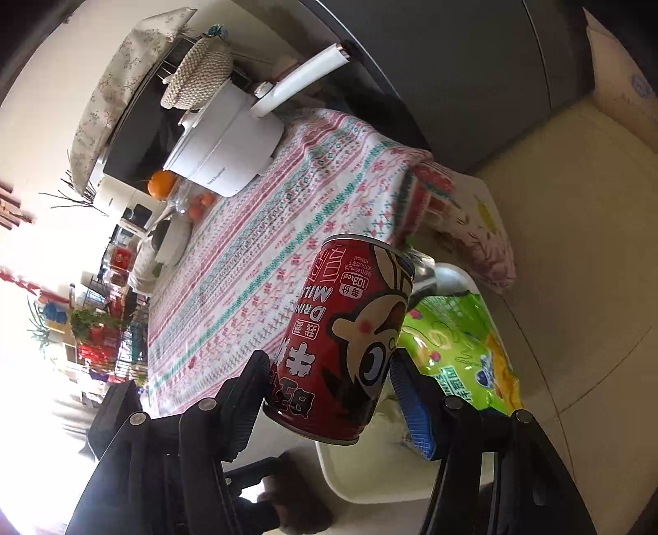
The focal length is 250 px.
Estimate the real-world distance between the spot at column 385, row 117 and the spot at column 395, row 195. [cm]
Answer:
The distance is about 39.7 centimetres.
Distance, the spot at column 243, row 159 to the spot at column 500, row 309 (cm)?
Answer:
roughly 54.4 centimetres
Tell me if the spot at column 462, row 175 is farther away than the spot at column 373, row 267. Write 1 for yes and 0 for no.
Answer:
1
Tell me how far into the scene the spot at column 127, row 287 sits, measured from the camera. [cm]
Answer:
Around 89.0 centimetres.
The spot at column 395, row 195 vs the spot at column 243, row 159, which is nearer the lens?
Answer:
The spot at column 395, row 195 is closer to the camera.
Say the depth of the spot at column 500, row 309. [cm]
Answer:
The camera is 38.6 centimetres from the spot at column 500, row 309.
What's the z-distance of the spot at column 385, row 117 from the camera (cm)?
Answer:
It's 46.1 centimetres away.
